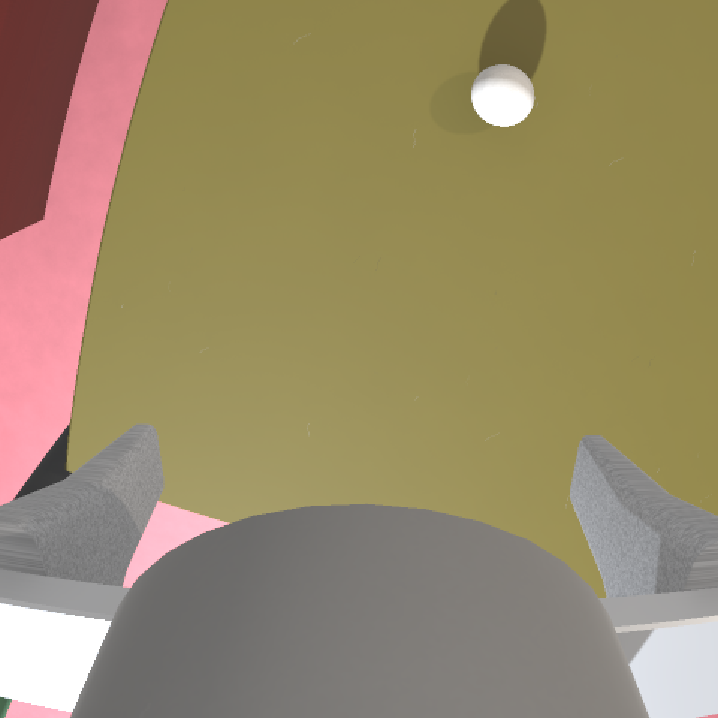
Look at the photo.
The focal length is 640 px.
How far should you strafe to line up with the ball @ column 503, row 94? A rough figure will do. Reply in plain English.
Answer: Close to 0.08m right.
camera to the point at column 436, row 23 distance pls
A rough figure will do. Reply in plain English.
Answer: That's 0.37m.
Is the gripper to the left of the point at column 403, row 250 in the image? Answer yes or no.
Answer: Yes
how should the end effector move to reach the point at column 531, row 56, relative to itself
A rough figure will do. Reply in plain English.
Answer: Head 0.10m right, 0.10m up and 0.32m forward.
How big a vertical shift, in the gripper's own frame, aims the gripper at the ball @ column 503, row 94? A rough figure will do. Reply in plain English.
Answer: 0.08m up relative to the gripper axis.
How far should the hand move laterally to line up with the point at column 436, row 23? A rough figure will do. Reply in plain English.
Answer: I'd say 0.04m right.
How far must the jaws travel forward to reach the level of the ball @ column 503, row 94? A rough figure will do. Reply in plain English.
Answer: 0.29m in the pointing direction.
